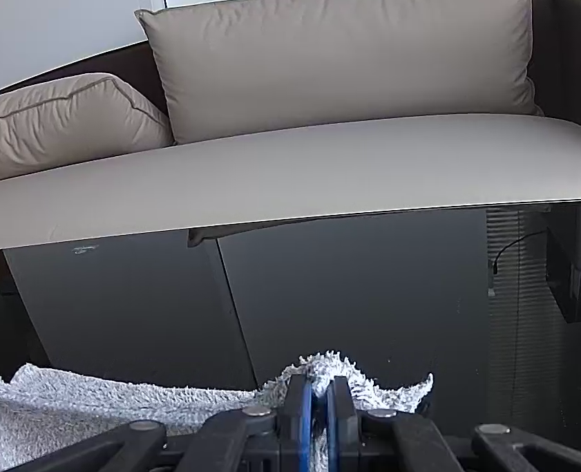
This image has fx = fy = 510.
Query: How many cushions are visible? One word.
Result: Two
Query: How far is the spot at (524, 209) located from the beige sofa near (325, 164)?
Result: It's about 16.7 in.
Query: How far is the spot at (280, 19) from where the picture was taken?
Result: Looks like 43.8 in.
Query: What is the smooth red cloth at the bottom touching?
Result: The cloth at the bottom is fluffy and light grey, not smooth and red, and it is touching the gripper.
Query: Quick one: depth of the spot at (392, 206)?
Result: 23.7 in, roughly.
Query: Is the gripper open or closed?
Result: The gripper is closed, with its fingers together on the fluffy cloth.
